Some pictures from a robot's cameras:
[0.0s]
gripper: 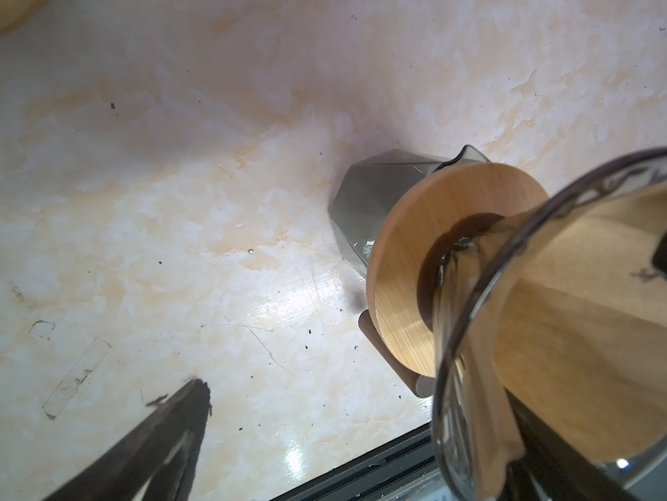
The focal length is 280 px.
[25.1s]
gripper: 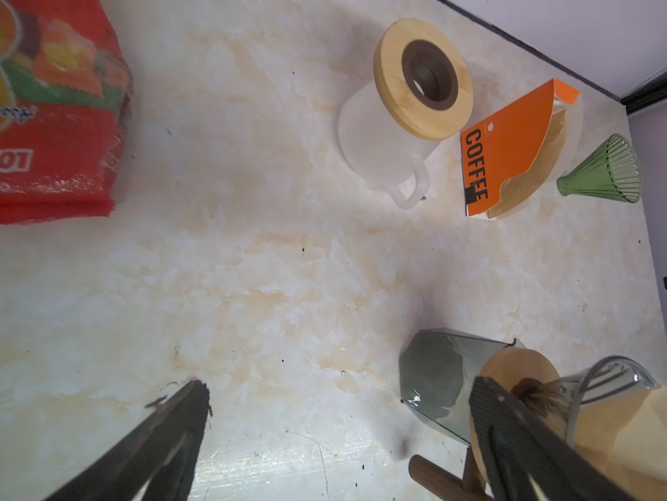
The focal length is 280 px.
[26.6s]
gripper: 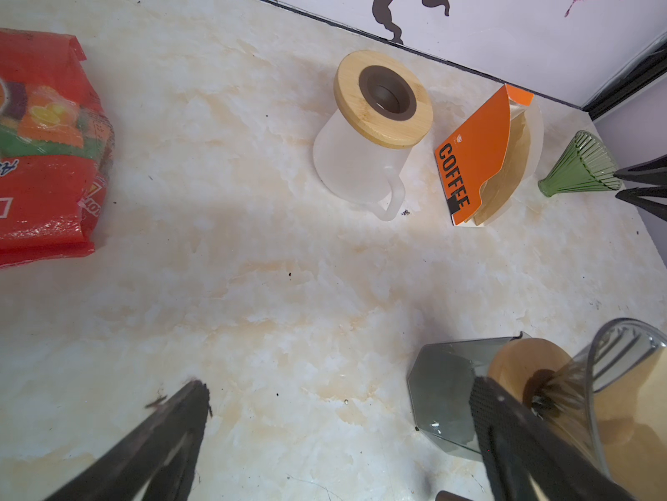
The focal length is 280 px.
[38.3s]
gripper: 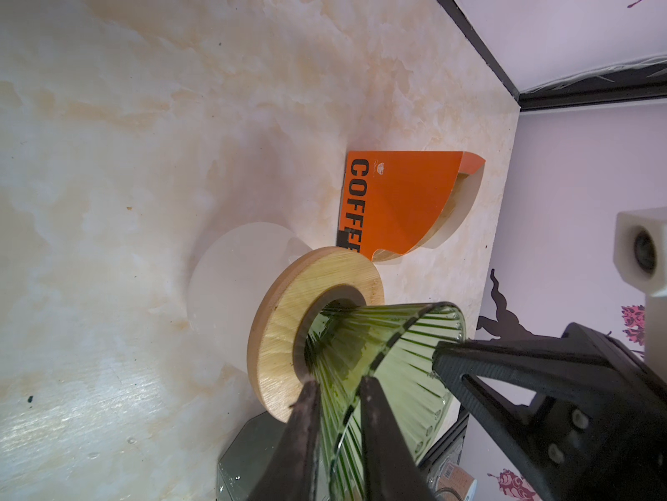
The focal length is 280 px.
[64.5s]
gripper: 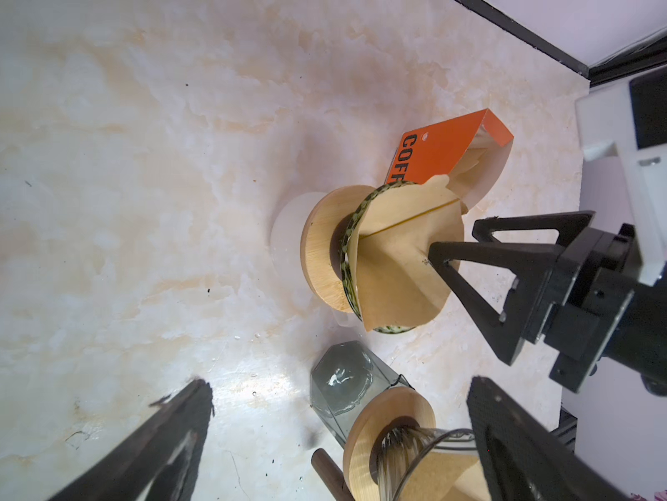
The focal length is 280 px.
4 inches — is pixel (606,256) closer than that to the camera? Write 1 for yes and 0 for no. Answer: 0
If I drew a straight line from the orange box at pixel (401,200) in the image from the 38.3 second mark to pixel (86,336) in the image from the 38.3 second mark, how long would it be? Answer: 9.1 inches
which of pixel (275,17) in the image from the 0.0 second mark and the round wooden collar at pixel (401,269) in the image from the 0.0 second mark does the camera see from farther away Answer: pixel (275,17) in the image from the 0.0 second mark
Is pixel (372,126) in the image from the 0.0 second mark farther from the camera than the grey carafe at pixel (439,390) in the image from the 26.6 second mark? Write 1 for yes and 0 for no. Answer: 0
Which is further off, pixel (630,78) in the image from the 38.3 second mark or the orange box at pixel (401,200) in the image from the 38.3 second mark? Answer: pixel (630,78) in the image from the 38.3 second mark
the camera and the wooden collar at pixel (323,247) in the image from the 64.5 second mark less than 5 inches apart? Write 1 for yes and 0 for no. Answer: 0
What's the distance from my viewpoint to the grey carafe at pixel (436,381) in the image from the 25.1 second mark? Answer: 10.0 inches
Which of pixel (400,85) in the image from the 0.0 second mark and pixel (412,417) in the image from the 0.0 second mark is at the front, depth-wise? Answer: pixel (400,85) in the image from the 0.0 second mark
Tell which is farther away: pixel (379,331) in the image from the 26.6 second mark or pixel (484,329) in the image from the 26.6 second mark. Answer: pixel (484,329) in the image from the 26.6 second mark
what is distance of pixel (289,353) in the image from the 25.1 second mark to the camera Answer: 10.1 inches
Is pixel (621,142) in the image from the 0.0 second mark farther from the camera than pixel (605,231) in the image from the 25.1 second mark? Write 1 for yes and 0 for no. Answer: 0
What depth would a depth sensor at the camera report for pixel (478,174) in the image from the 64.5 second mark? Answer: 11.9 inches
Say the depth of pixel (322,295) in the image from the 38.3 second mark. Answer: 6.2 inches
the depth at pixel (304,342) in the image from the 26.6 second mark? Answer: 10.0 inches
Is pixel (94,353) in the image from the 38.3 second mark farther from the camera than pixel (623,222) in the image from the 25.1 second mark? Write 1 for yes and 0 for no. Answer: 0
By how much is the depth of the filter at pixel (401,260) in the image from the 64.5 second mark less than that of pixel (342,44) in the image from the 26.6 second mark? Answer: 7.3 inches
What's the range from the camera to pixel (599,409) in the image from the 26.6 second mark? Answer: 5.2 inches
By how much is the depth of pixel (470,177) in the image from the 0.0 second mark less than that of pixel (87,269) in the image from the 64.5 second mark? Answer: 4.6 inches
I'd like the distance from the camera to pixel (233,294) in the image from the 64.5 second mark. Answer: 11.2 inches
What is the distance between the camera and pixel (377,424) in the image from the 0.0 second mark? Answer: 11.4 inches
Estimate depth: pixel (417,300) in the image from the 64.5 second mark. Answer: 8.0 inches
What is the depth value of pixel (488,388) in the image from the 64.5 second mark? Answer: 3.4 inches
